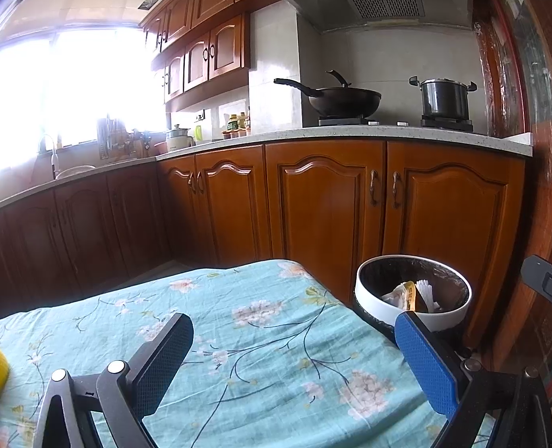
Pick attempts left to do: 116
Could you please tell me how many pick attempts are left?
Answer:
There are 116 pick attempts left.
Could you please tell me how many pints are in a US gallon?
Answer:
Eight US pints.
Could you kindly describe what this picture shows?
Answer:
A gripper's two fingers are in front of a table with a light blue floral cloth, in a kitchen with brown cabinets, cookware on the counter and an open round bin holding some rubbish.
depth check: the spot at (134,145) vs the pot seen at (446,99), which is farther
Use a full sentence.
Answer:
Measured from the camera, the farther of the spot at (134,145) and the pot seen at (446,99) is the spot at (134,145).
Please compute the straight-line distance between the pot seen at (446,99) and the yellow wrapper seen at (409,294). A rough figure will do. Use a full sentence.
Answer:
The distance of the pot seen at (446,99) from the yellow wrapper seen at (409,294) is about 32 in.
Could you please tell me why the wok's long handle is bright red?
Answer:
It's actually black, not red.
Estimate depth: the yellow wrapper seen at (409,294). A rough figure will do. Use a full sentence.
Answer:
Relative to the camera, the yellow wrapper seen at (409,294) sits at a depth of 11 in.
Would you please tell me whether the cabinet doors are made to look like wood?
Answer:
Yes, the cabinet doors have a brown wooden look.
